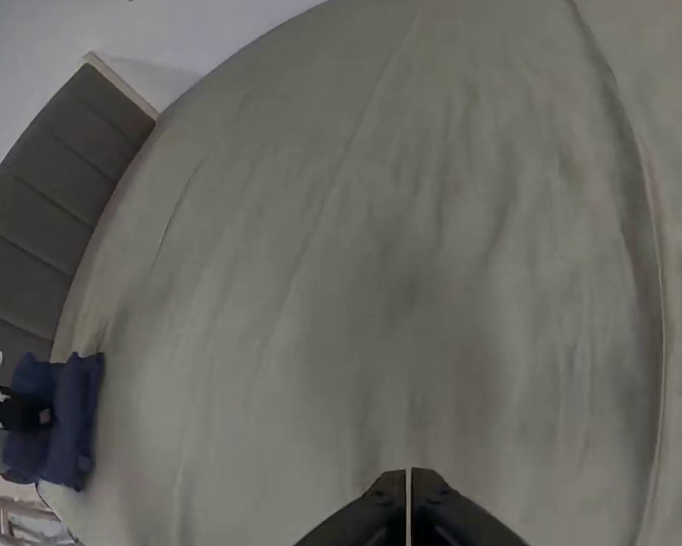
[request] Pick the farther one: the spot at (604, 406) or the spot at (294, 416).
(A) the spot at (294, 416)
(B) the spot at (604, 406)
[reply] A
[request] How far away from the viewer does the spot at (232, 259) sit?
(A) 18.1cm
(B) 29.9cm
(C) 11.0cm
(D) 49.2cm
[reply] B
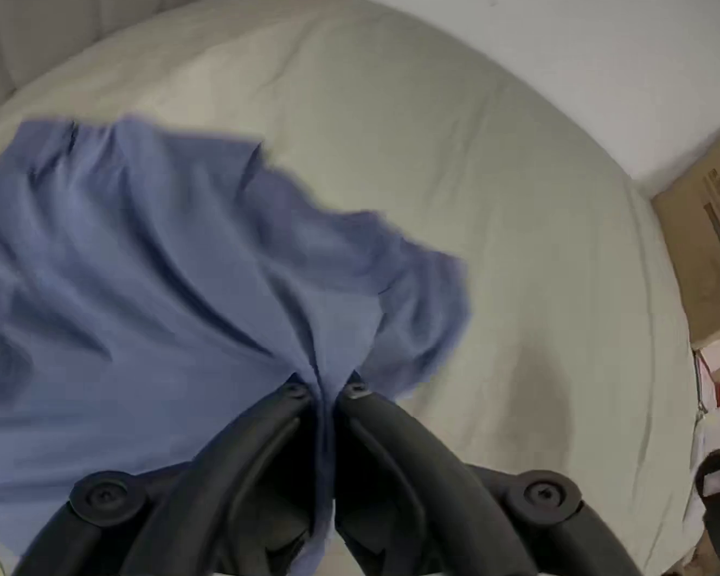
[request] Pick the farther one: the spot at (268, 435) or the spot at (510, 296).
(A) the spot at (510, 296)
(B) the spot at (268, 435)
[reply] A
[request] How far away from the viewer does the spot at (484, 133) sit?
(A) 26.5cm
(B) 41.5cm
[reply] B
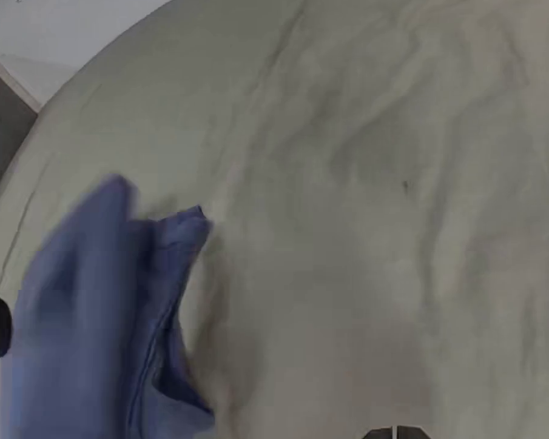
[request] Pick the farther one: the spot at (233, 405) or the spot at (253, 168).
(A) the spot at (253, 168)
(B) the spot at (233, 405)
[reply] A
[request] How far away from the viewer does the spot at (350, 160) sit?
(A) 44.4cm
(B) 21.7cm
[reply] B
